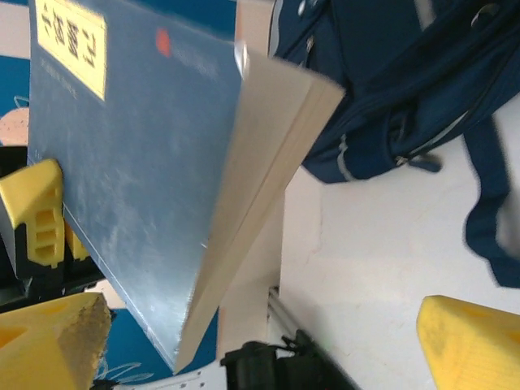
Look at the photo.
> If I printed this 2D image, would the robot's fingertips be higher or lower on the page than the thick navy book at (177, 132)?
lower
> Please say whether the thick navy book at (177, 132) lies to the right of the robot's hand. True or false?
false
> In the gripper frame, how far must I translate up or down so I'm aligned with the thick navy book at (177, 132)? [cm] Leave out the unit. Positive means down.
-4.5
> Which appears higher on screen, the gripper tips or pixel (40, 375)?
the gripper tips
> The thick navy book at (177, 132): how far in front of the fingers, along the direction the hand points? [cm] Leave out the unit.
2.7
